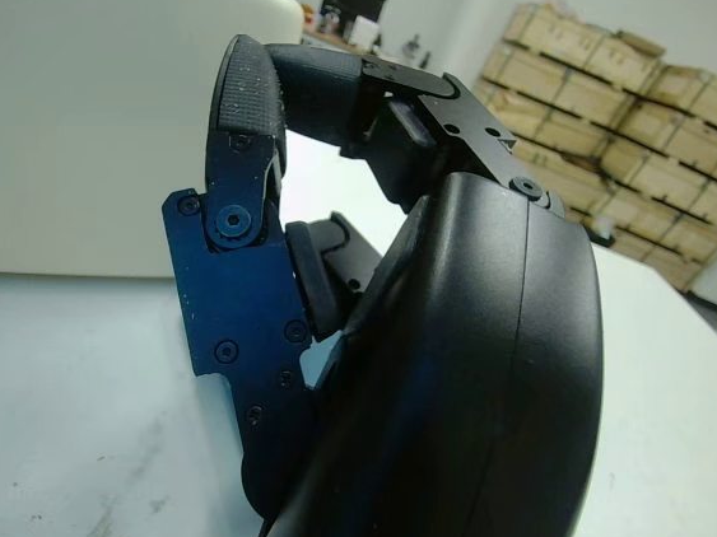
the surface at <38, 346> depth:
16.1 cm.
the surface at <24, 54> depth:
13.3 cm.
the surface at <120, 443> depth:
14.6 cm.
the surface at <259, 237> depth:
7.1 cm.
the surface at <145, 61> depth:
15.2 cm.
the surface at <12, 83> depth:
13.6 cm.
